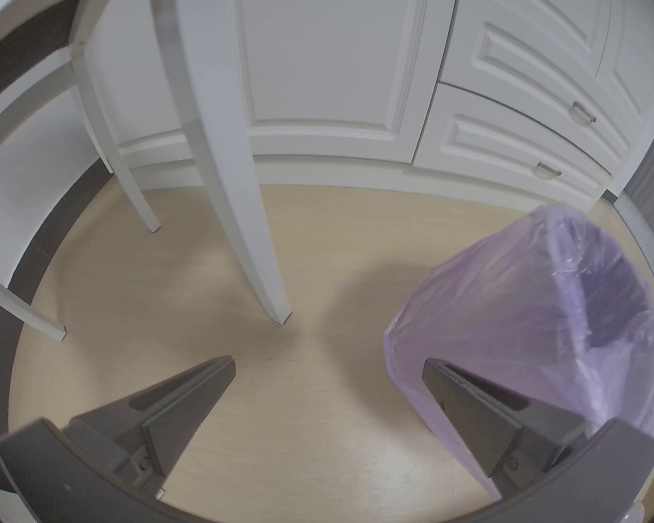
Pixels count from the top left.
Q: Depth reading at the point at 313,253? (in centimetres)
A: 37.7
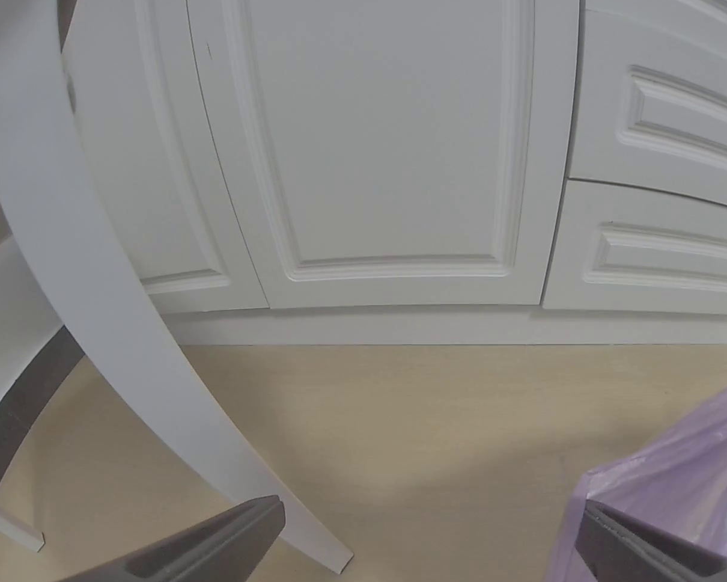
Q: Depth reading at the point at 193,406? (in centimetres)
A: 10.5
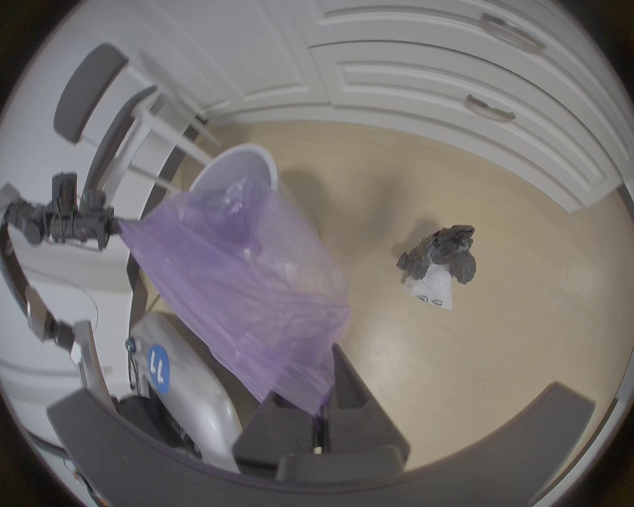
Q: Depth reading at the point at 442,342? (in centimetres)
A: 28.8
